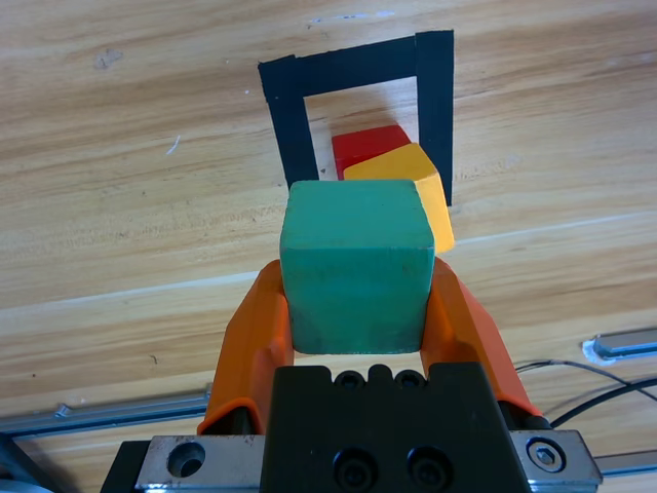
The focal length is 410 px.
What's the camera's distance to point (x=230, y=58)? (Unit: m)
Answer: ~0.209 m
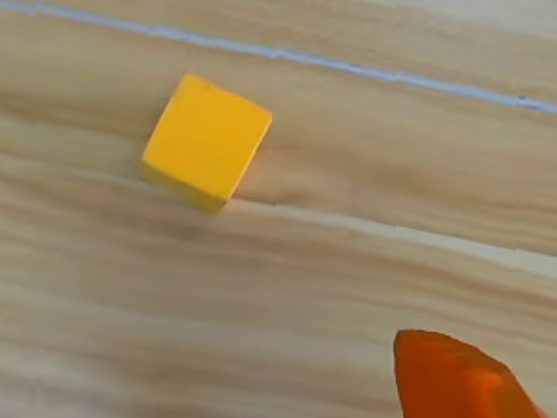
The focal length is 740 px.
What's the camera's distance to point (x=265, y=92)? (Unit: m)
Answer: ~0.337 m
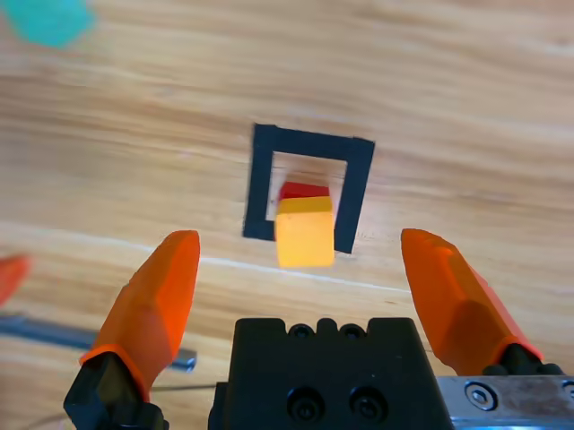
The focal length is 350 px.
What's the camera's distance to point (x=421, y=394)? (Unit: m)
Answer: ~0.066 m
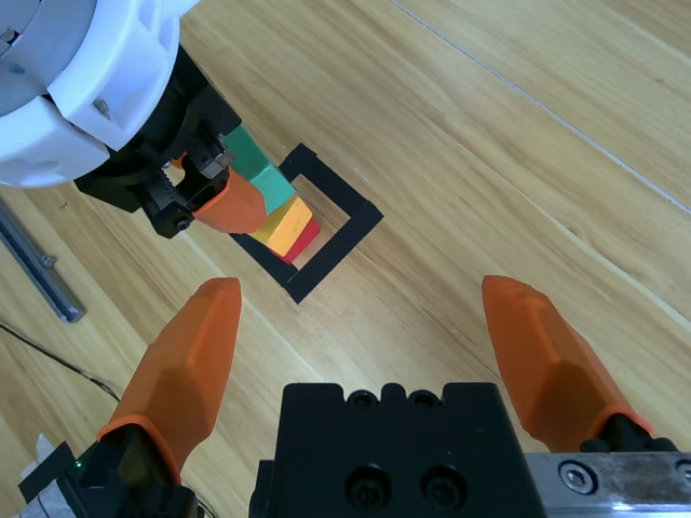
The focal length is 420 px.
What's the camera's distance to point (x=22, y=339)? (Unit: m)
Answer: ~0.388 m
